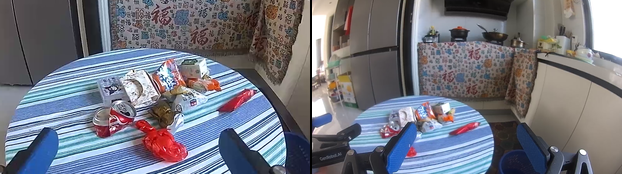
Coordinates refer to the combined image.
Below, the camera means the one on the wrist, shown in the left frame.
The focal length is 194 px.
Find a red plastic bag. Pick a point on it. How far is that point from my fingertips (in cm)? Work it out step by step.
Where the fingertips would meet: at (136, 120), depth ~ 13.1 cm
Red plastic bag: at (165, 145), depth ~ 29.9 cm
Forward = object depth - fingertip depth = 29.9 - 13.1 = 16.8 cm
Right of the fingertips ~ 4.6 cm
Down from the fingertips ~ 8.9 cm
Straight-line distance = sqrt(forward**2 + right**2 + down**2) = sqrt(16.8**2 + 4.6**2 + 8.9**2) = 19.6 cm
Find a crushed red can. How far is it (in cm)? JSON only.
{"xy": [113, 117], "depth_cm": 35.5}
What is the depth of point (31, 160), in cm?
7.4
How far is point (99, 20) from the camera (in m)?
1.04
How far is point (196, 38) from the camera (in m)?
1.14
